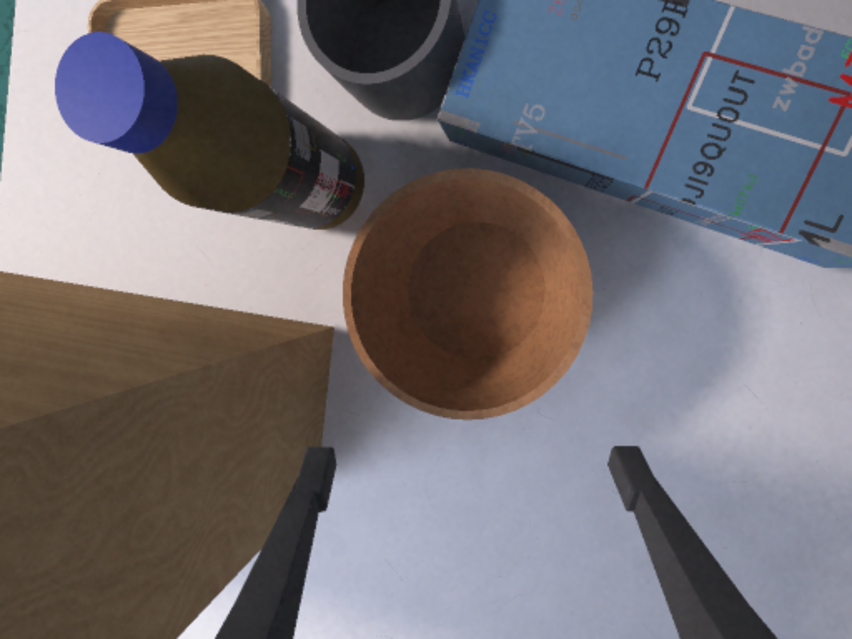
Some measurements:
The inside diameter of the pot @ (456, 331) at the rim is 10.1 cm.
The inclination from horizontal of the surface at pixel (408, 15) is 0°.
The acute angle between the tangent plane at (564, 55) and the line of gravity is 90°.
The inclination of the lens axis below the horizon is 77°.
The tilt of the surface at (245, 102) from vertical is 27°.
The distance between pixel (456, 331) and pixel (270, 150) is 13.8 cm.
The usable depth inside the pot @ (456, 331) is 5.9 cm.
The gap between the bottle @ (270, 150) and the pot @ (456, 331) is 2.9 cm.
